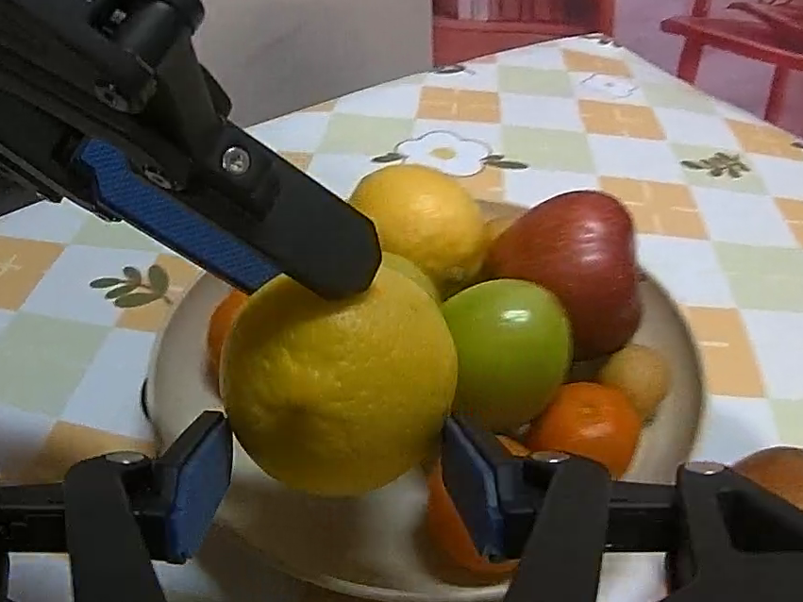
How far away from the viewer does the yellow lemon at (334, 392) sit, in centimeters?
Roughly 12.7 centimeters
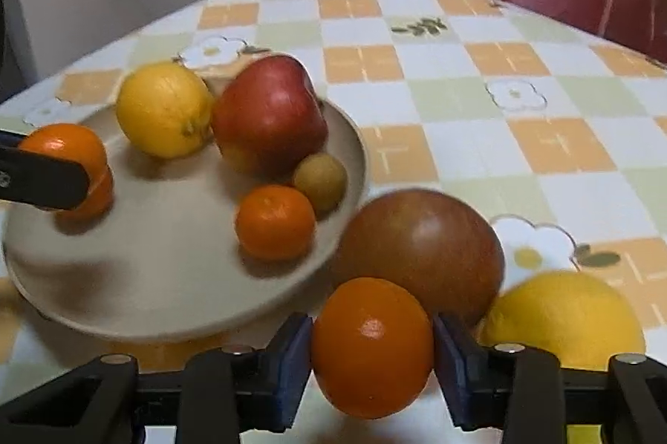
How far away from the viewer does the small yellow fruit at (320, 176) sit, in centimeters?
Roughly 26.2 centimeters
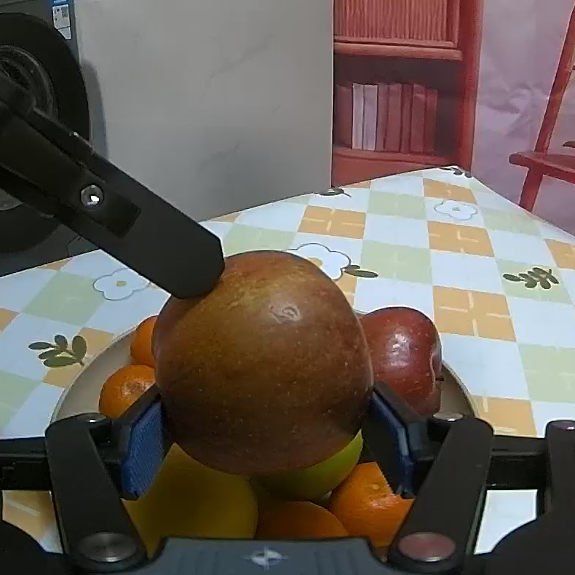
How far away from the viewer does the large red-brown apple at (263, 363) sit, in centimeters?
Roughly 11.1 centimeters
